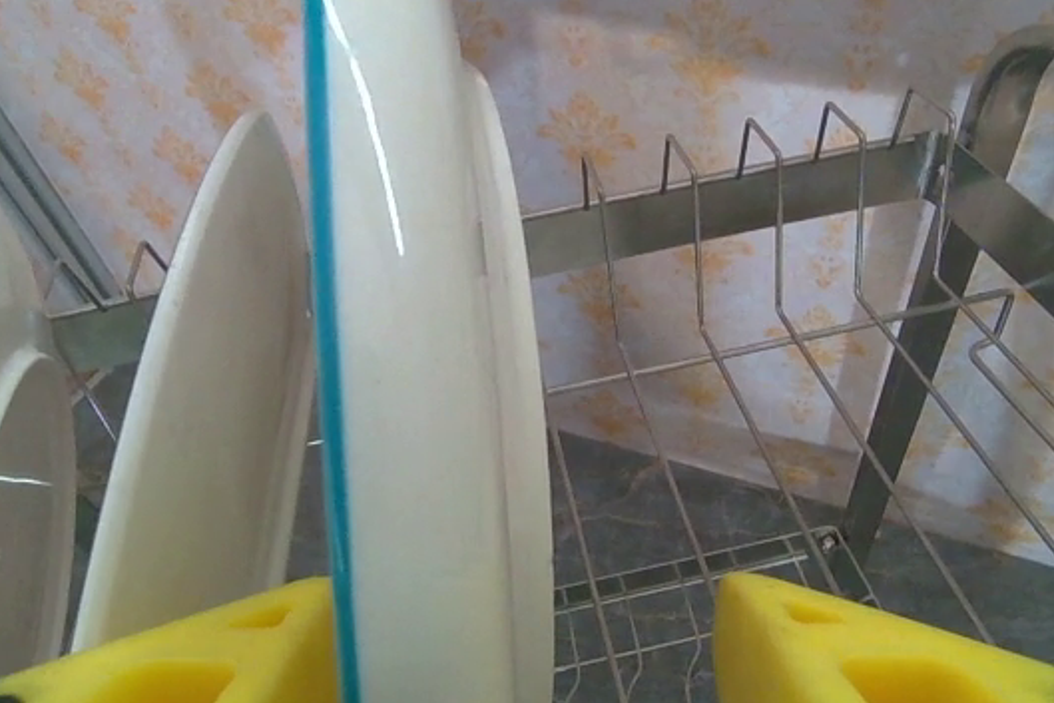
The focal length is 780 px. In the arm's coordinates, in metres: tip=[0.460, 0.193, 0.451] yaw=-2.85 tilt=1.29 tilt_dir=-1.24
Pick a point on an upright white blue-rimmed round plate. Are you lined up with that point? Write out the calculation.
Upright white blue-rimmed round plate: pixel (415, 345)
Spot straight below the gripper: (535, 610)
Error right in the picture ≈ -0.005 m
Error up in the picture ≈ 0.001 m
Picture right, in the arm's axes = (cos(yaw), sin(yaw)) = (cos(-2.85), sin(-2.85)) = (-0.958, -0.287)
Picture up, in the arm's axes = (-sin(yaw), cos(yaw)) = (0.287, -0.958)
Move = error right * picture right + error up * picture up = -0.005 * (-0.958, -0.287) + 0.001 * (0.287, -0.958) = (0.005, 0.000) m
New position = tip + move = (0.460, 0.193) + (0.005, 0.000) = (0.465, 0.193) m
Length of the move = sqrt(0.005^2 + 0.000^2) = 0.005 m
Lined up (within 0.02 m)? 0.005 < 0.02, so yes
